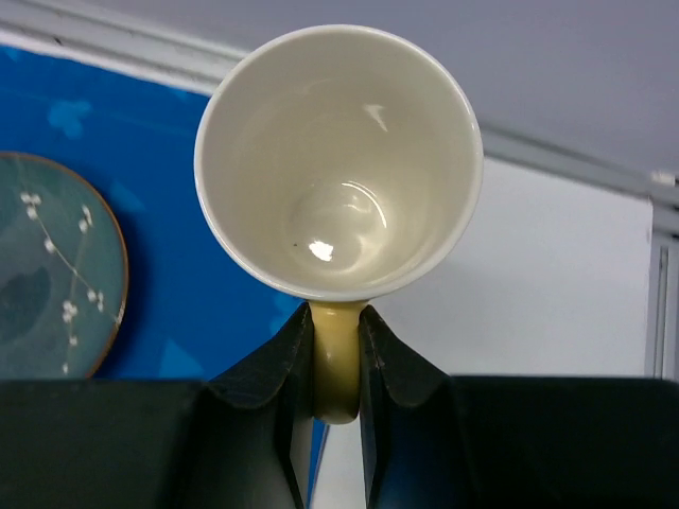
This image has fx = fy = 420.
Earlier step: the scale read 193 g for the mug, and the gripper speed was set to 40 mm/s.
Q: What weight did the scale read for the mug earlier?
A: 193 g
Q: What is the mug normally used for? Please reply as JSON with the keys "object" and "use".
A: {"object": "mug", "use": "holding drinks"}
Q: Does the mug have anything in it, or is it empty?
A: The mug is empty.
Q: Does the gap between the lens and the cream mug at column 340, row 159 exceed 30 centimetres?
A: No.
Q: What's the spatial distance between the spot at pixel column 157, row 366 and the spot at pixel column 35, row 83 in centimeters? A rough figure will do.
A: 27 centimetres.
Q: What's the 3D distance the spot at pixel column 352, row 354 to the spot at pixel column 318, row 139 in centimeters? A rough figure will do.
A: 8 centimetres.
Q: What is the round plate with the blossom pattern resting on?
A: A blue patterned cloth
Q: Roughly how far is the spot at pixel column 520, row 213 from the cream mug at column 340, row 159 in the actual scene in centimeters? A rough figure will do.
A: 28 centimetres.
